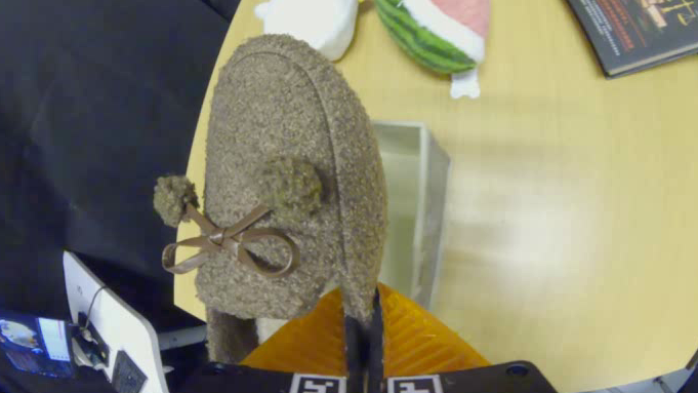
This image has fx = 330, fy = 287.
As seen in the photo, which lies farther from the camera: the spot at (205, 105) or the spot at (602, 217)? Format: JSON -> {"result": "spot at (205, 105)"}
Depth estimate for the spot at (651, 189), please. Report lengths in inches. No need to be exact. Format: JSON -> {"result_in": 11}
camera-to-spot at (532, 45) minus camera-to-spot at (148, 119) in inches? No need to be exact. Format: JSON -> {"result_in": -19}
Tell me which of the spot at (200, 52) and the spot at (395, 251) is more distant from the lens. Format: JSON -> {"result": "spot at (200, 52)"}
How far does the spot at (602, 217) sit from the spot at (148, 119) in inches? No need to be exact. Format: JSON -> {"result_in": 43}
